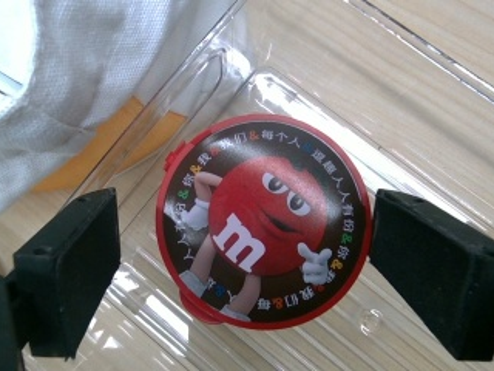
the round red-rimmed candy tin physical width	5.7 cm.
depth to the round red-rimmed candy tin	9.8 cm.
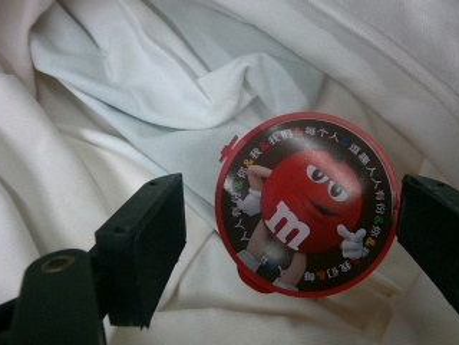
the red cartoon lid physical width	5.6 cm.
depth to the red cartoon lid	10.4 cm.
